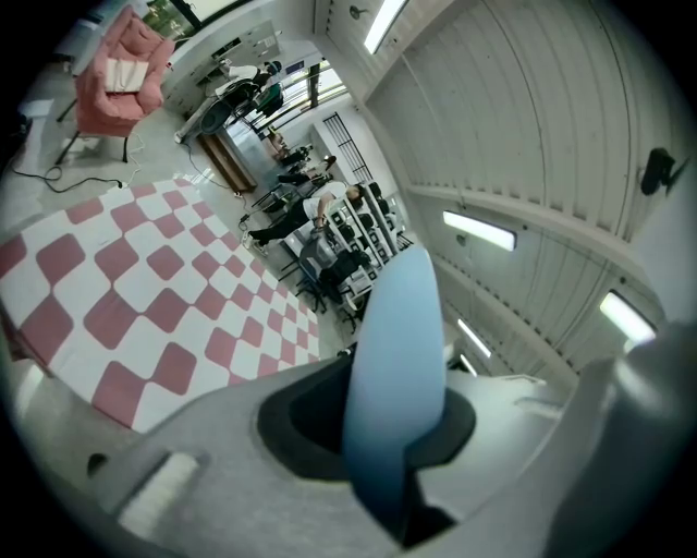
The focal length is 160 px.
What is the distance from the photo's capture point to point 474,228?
1849mm

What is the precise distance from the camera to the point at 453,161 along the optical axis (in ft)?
6.21

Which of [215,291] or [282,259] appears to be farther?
[282,259]

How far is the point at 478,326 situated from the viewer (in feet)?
12.29

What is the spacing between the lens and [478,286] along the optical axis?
10.036 feet

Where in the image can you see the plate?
[398, 361]

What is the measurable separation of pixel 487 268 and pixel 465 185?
5.140 feet

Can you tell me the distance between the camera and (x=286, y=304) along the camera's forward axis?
25.23 inches

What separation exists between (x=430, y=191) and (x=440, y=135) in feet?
3.18

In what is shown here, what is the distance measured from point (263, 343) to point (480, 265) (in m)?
3.54

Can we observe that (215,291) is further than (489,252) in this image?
No

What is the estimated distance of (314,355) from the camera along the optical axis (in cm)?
60.5

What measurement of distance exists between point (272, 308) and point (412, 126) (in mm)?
3255

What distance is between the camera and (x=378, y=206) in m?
2.89

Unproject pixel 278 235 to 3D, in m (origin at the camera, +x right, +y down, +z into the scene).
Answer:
(-1.059, -0.553, 2.061)

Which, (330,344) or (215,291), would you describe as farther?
(330,344)

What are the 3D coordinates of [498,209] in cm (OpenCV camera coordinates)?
(164.9, -78.5, 149.2)

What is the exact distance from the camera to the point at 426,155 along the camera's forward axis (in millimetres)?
2292
